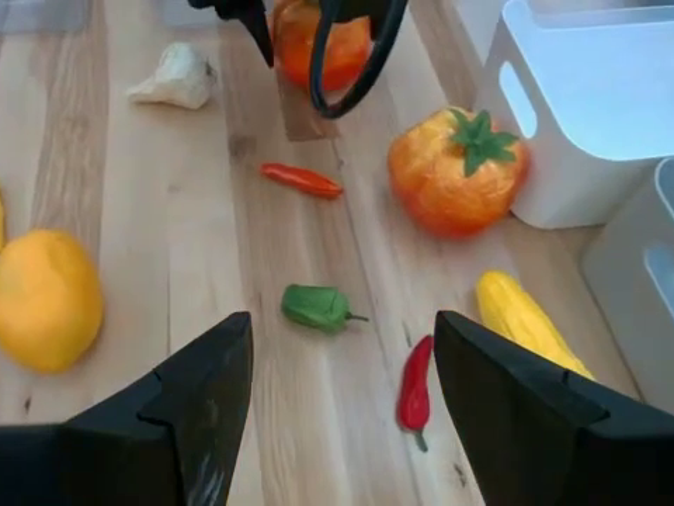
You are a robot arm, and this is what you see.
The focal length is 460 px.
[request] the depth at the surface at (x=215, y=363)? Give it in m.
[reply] 0.076
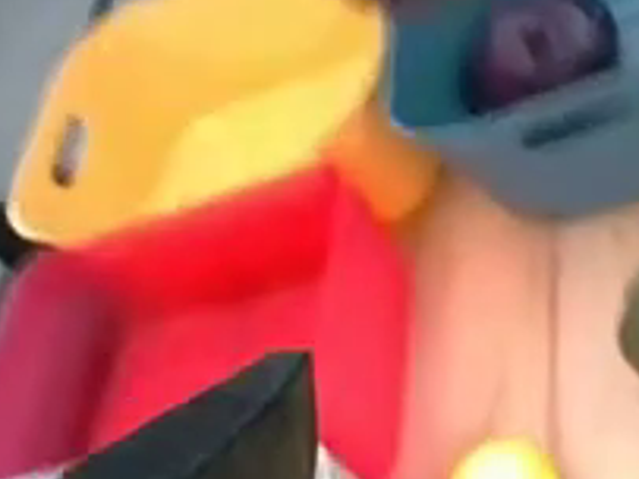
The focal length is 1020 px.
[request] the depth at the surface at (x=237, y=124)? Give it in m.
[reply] 0.586
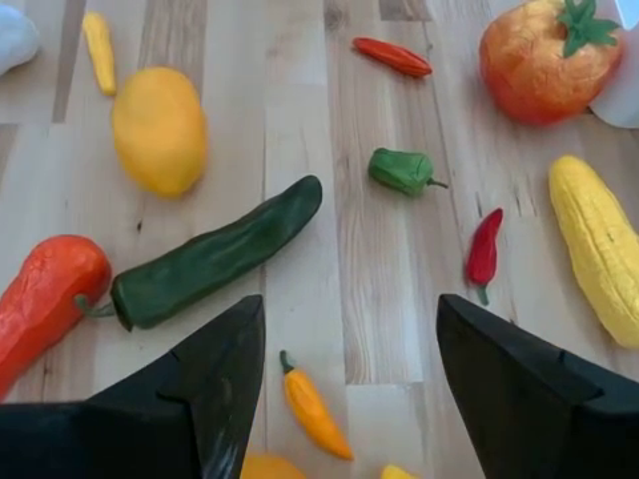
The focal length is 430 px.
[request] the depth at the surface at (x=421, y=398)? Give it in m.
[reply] 0.239
